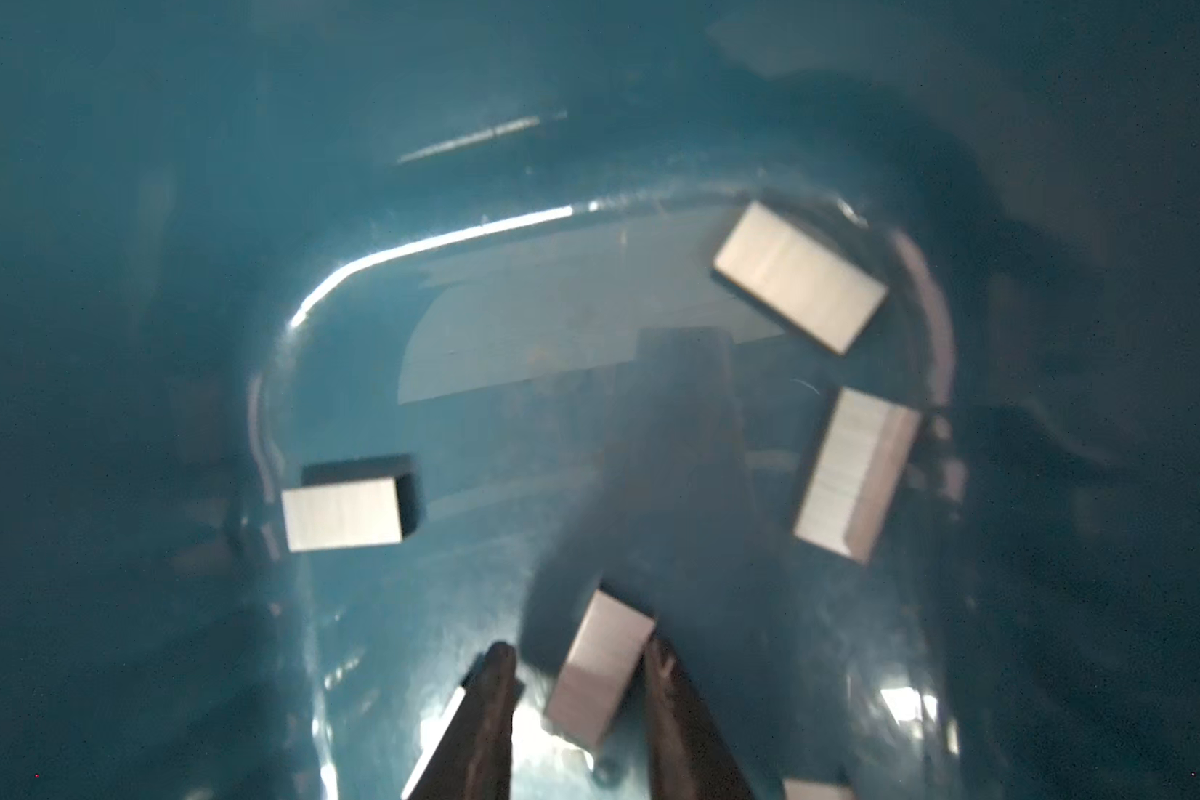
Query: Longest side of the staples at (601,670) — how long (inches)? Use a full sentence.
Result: At its longest, the staples at (601,670) measures roughly 1.2 in.
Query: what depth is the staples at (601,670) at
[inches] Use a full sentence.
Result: The camera is separated from the staples at (601,670) by 3.7 in.
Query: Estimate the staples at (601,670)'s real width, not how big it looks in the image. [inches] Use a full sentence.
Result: Side to side, the width of the staples at (601,670) is about 0.5 in.
